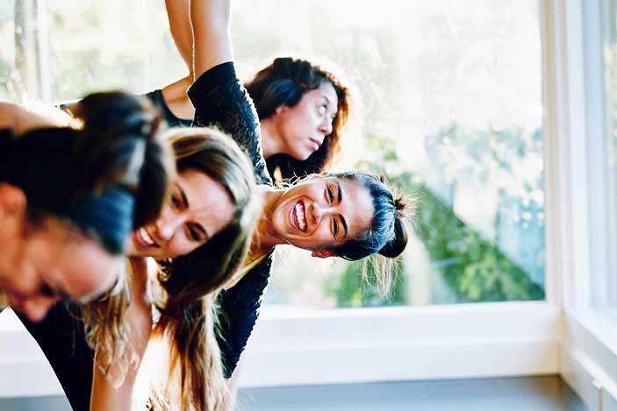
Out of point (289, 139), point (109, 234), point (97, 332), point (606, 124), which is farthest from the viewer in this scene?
point (606, 124)

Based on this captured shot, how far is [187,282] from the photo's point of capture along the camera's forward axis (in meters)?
2.17

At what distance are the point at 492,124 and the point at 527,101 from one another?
0.18 m

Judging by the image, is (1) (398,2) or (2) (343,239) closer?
(2) (343,239)

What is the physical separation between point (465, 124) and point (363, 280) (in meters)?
0.84

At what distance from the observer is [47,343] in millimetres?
2345

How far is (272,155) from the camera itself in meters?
3.46

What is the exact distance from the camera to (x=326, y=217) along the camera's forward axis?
106 inches

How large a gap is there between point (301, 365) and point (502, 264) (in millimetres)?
1024

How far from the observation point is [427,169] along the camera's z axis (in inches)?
178

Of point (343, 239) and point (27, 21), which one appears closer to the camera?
point (343, 239)

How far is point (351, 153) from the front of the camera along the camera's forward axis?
11.8ft

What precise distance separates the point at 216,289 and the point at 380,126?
2.45 m

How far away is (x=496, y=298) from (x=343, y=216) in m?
2.03

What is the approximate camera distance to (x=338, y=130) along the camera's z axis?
3556 millimetres

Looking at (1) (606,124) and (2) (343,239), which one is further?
(1) (606,124)

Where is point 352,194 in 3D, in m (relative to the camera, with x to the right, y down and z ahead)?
(0.12, -0.03, 2.74)

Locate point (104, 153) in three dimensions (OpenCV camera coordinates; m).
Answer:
(-0.32, -0.08, 1.57)

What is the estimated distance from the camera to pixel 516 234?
14.9 ft

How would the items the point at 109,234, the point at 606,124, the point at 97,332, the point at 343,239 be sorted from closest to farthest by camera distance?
the point at 109,234, the point at 97,332, the point at 343,239, the point at 606,124

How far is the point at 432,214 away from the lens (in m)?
4.55

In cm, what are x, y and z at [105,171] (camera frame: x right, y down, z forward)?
(-32, -5, 157)

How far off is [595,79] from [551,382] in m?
1.26
